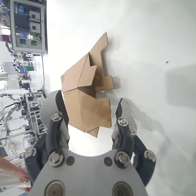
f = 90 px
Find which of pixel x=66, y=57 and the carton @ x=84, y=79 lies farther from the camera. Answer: pixel x=66, y=57
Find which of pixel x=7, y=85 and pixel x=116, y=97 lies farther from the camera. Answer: pixel x=7, y=85
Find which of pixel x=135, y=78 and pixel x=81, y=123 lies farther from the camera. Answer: pixel x=81, y=123
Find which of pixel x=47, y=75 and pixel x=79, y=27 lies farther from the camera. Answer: pixel x=47, y=75
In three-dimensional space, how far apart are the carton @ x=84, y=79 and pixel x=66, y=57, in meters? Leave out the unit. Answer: 0.18
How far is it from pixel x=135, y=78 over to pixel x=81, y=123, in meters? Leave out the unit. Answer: 0.11
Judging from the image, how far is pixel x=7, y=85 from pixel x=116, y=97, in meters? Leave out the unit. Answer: 8.82
